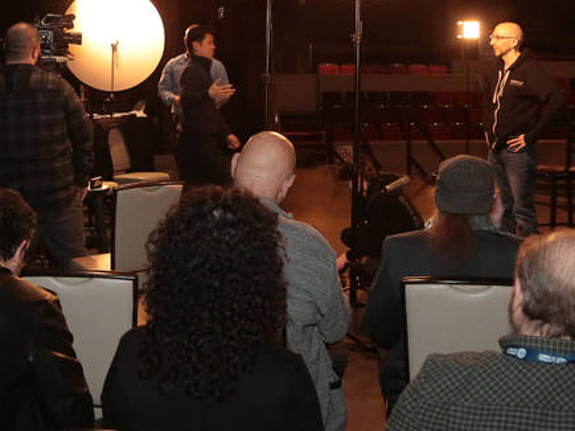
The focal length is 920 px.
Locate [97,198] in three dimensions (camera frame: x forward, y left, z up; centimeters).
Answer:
(542, 113, 10)

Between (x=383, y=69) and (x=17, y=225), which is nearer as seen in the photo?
(x=17, y=225)

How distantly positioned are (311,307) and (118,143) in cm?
382

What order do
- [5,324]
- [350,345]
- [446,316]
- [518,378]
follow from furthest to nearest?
[350,345] → [446,316] → [5,324] → [518,378]

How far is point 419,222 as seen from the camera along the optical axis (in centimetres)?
444

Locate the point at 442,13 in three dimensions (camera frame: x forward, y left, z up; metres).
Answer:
(17.09, -2.91, 3.80)

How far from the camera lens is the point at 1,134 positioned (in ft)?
13.0

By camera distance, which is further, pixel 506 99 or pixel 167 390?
pixel 506 99

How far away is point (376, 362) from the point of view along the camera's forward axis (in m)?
4.35

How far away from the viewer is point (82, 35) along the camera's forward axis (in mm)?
5853

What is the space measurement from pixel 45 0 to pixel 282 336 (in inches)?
539

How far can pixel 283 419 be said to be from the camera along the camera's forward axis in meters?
1.70

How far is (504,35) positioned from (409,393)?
4.89 meters

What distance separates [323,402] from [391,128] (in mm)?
8453

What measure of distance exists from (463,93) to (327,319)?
10.2 metres

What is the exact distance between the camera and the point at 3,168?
3.97m

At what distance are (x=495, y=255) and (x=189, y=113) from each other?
9.77 ft

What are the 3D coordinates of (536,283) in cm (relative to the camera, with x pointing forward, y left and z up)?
(153, -40, -11)

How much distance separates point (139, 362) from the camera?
1732 millimetres

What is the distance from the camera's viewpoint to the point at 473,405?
58.7 inches

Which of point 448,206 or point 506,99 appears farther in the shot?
point 506,99

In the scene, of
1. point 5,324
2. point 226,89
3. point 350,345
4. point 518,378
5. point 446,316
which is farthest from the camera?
point 226,89

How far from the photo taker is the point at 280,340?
1.89 meters
